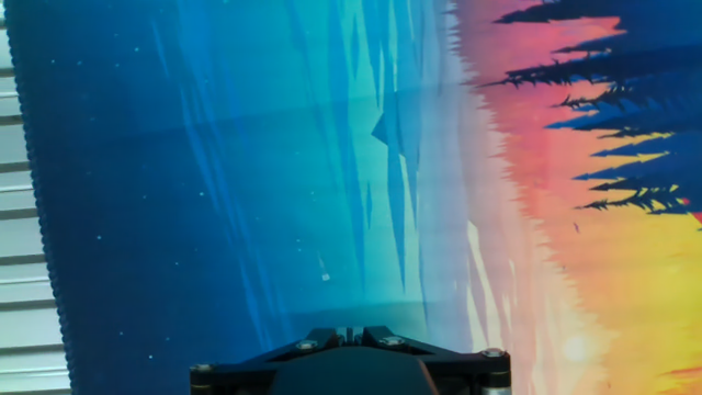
Find the distance between the spot at [625, 150] and the camera.
0.409 m.
distance camera the spot at [202, 225]
0.424 m.
The spot at [454, 42] and the spot at [202, 225]: distance?
0.261 m.
So is the spot at [422, 219] further from the camera than 0.6 m, would you say?
No.
what depth is the spot at [74, 133] at
0.423 m.
How far from the camera would you say the spot at [454, 42] is?
0.407 m.
